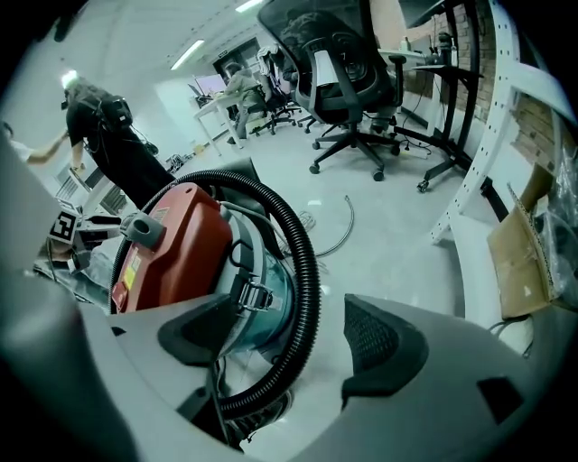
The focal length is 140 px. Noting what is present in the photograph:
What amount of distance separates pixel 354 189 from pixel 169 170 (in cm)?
457.0

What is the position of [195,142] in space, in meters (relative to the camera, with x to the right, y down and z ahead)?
(-2.790, -2.669, 3.341)

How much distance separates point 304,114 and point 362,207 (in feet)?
9.256

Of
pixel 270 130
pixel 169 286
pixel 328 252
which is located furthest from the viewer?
pixel 270 130

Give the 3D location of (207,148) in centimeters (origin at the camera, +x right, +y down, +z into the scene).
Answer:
(-227.4, -231.7, 329.4)

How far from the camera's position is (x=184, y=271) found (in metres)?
0.129

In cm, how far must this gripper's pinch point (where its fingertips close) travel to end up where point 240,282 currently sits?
8.4

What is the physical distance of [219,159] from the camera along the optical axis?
6.304ft

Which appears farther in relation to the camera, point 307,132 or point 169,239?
point 307,132

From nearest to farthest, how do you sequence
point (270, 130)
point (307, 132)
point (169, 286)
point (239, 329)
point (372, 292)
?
point (169, 286) < point (239, 329) < point (372, 292) < point (307, 132) < point (270, 130)

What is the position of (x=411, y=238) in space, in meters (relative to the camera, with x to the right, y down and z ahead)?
(0.519, 0.041, 0.453)

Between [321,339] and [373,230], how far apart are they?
0.468 meters

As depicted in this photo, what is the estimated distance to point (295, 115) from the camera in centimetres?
242.5

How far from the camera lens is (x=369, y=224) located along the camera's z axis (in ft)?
1.811

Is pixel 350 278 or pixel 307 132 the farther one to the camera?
pixel 307 132

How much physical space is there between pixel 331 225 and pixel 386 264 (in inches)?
11.14

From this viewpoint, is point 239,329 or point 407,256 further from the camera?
point 407,256

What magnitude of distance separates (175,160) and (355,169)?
4505 millimetres

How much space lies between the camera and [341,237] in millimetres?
554

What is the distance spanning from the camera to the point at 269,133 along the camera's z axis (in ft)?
6.423

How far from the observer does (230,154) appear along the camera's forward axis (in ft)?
6.020

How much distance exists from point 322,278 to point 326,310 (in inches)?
4.60

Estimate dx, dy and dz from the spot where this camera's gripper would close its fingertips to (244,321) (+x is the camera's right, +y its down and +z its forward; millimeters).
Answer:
(-47, 67, 46)

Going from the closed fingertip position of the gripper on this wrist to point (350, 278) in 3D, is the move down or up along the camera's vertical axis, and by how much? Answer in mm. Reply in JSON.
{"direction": "down", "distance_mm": 128}

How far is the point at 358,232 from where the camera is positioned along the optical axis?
0.549m

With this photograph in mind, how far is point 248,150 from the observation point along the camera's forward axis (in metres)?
1.671

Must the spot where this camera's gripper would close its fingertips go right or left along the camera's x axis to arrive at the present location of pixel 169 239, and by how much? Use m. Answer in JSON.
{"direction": "left", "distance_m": 0.129}
